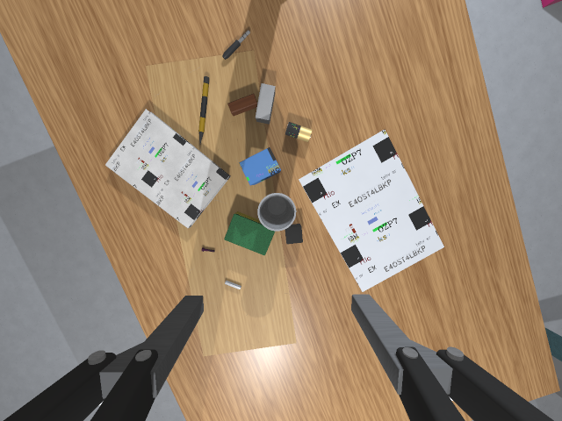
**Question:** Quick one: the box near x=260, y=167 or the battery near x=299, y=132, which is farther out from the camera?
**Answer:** The battery

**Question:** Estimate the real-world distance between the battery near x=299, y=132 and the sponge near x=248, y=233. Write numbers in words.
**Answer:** Nine inches

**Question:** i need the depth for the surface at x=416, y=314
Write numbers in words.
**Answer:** Twenty-two inches

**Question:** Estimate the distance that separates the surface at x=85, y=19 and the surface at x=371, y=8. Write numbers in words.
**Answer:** Twenty-two inches

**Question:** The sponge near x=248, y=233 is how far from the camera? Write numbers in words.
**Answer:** Nineteen inches

